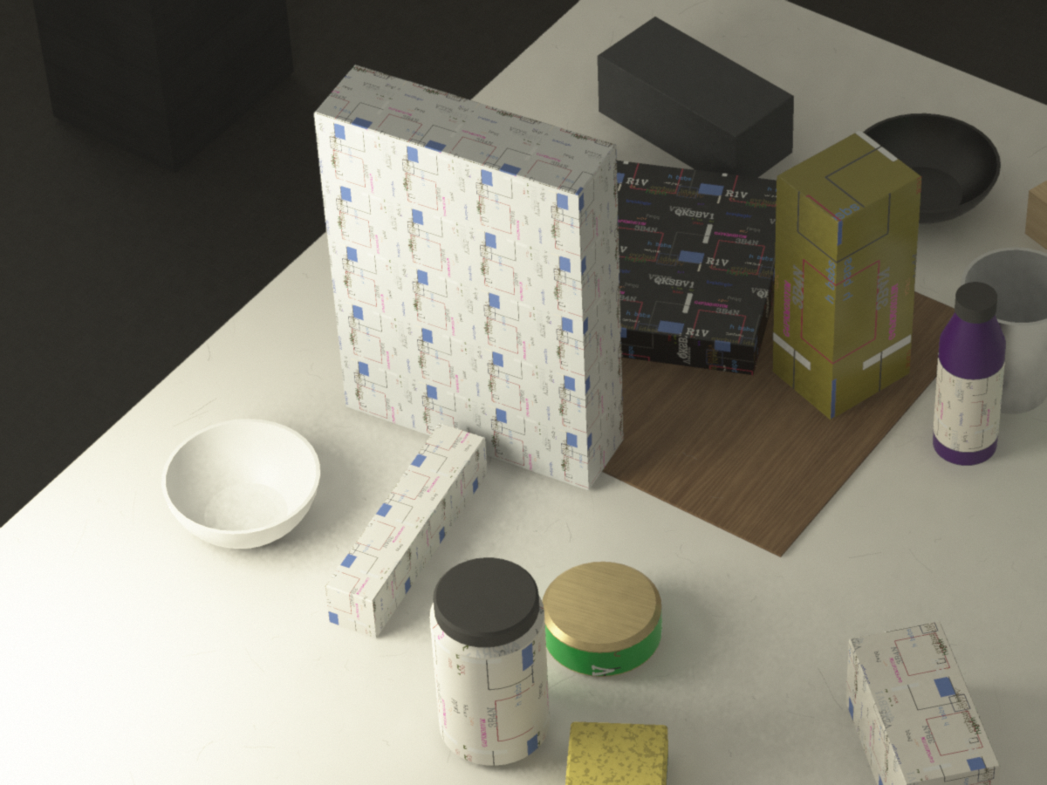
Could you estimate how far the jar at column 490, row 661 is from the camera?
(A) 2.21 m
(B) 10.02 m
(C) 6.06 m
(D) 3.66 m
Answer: (A)
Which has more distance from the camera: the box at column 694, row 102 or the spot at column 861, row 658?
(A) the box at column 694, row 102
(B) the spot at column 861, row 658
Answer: (A)
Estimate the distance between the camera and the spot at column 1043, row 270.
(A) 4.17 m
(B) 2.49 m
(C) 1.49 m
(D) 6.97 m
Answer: (B)
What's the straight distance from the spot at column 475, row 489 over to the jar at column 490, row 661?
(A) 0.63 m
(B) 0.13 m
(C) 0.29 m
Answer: (C)
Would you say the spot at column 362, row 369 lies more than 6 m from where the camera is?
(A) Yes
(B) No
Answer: (B)
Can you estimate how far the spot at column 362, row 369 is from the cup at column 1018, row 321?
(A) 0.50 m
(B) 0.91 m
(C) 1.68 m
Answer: (A)
